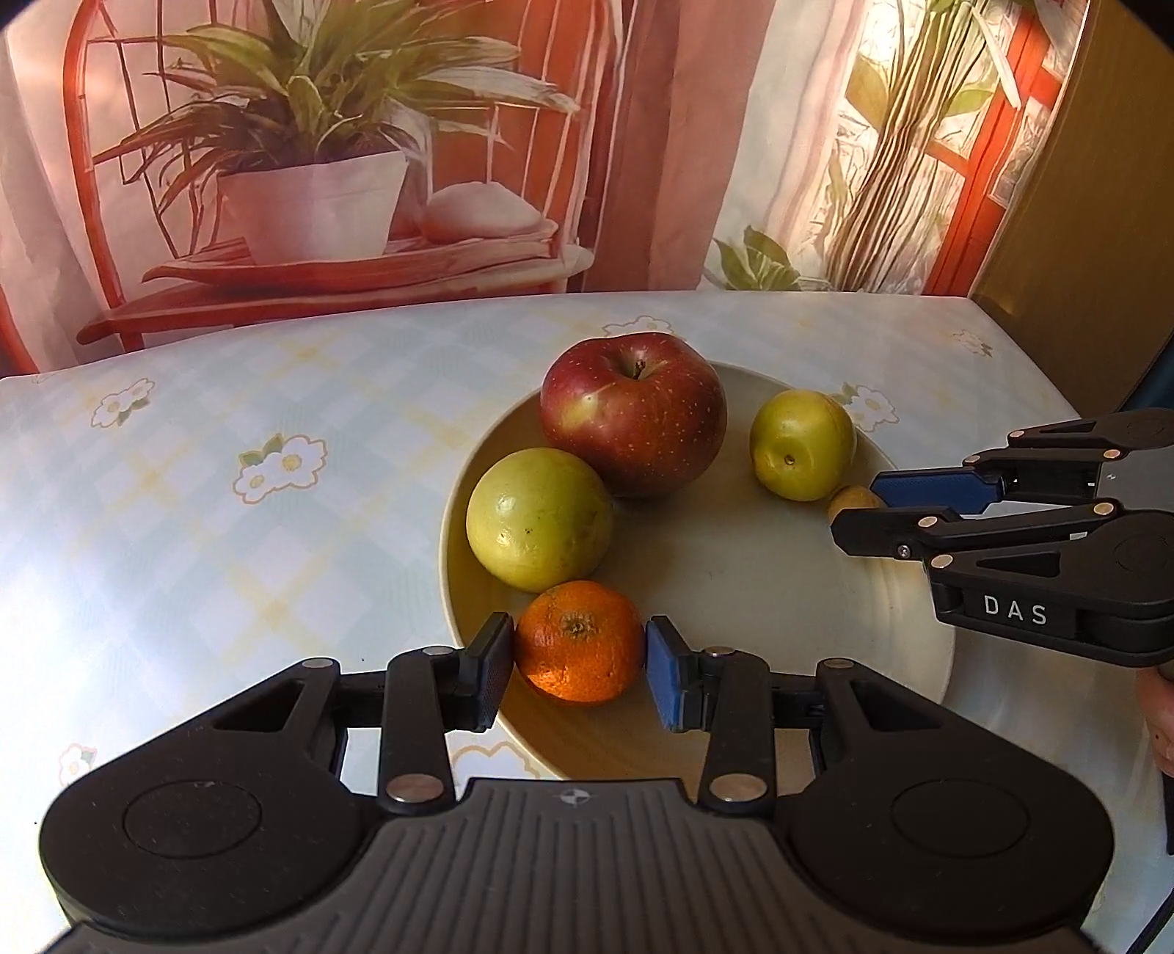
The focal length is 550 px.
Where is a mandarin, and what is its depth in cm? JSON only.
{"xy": [580, 637], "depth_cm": 14.1}
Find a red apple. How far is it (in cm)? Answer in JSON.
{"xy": [637, 405], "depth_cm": 18.1}
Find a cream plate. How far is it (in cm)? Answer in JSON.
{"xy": [748, 568], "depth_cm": 20.7}
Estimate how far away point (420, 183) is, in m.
0.331
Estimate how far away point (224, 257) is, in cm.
33.3
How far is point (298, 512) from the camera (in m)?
0.207
